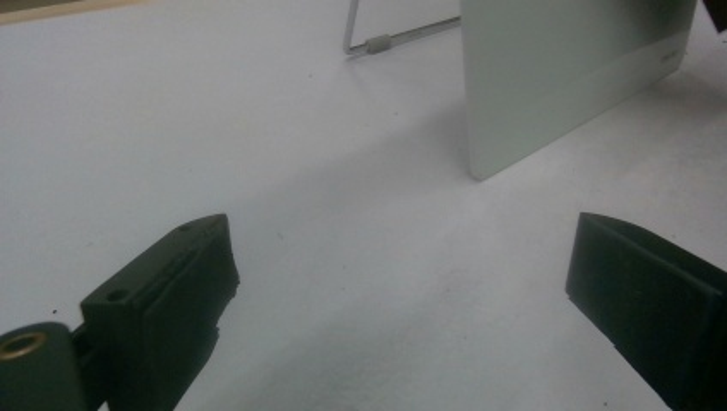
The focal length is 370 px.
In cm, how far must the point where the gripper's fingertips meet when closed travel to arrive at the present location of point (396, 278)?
4.3

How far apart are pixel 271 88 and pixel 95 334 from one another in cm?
21.2

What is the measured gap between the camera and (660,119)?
22.9cm

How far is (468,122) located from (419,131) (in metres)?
0.048

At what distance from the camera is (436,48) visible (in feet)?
0.947

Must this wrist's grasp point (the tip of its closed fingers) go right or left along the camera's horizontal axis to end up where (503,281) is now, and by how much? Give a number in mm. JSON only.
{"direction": "right", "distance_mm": 47}

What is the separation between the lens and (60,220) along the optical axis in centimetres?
16.7

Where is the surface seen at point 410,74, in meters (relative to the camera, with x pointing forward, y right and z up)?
(0.261, 0.033, 0.092)

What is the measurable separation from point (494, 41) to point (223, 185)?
0.466ft

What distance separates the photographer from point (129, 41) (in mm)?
285

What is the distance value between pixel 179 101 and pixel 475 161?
0.184m

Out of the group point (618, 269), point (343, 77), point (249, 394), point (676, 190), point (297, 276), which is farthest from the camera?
point (343, 77)

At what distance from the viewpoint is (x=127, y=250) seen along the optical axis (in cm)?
15.6

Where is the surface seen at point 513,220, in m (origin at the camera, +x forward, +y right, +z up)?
(0.172, 0.069, -0.007)

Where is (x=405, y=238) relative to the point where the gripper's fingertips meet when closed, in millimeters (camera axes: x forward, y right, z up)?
(50, 9, -7)

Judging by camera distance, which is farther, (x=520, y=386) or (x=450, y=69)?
(x=450, y=69)

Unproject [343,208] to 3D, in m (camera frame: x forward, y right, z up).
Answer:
(0.175, -0.009, -0.001)

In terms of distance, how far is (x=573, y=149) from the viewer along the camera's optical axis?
0.679 ft

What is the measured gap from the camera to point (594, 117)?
0.741 ft

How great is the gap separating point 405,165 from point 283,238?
7.6 centimetres

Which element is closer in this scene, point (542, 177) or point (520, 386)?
point (520, 386)

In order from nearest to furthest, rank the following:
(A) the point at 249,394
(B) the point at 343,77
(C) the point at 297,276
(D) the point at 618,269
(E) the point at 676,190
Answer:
(D) the point at 618,269
(A) the point at 249,394
(C) the point at 297,276
(E) the point at 676,190
(B) the point at 343,77

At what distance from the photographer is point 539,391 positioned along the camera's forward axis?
0.402ft

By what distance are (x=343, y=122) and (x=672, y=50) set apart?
0.233 metres

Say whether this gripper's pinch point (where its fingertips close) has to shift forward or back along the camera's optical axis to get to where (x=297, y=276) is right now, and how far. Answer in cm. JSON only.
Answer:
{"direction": "forward", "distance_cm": 3.6}

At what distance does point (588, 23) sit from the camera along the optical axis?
19.2 cm

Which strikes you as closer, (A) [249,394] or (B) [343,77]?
(A) [249,394]
